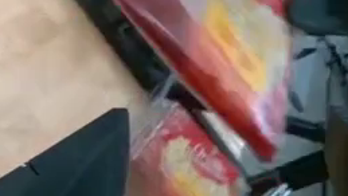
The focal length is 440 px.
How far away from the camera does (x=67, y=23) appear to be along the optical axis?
0.588 meters

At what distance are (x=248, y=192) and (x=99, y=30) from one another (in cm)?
30.8

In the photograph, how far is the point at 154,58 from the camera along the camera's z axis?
67.4 centimetres

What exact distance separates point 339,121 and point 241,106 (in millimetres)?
81

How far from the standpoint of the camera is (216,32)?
0.546 ft

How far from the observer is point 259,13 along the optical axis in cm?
18.8

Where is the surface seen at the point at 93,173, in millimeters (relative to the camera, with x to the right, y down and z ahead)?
(-14, 13, 79)

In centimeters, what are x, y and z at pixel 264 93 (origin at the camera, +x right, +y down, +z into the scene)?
(4.0, -0.2, 19.2)

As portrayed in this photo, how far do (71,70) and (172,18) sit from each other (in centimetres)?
43.1

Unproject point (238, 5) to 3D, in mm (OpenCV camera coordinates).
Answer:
(27, -38, 176)

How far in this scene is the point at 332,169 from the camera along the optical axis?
103mm

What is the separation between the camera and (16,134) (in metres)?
0.460

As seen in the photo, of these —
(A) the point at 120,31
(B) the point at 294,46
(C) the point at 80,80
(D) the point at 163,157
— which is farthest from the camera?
(A) the point at 120,31

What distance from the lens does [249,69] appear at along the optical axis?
18.4 centimetres

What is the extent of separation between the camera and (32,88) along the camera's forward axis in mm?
498

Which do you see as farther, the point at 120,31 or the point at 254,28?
the point at 120,31

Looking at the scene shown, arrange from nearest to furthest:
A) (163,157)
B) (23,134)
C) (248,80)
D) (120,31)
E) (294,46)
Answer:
(248,80) → (294,46) → (23,134) → (163,157) → (120,31)

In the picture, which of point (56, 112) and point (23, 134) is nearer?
point (23, 134)

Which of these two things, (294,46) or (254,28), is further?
(294,46)

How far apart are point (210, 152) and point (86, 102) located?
16.9 cm

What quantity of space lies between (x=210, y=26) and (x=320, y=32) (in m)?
0.100

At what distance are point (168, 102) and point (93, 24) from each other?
6.70 inches

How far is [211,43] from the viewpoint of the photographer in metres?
0.165
